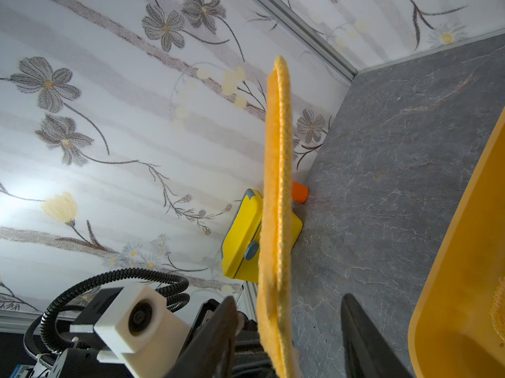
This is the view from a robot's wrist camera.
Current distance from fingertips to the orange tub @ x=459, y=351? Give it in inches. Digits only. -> 10.8
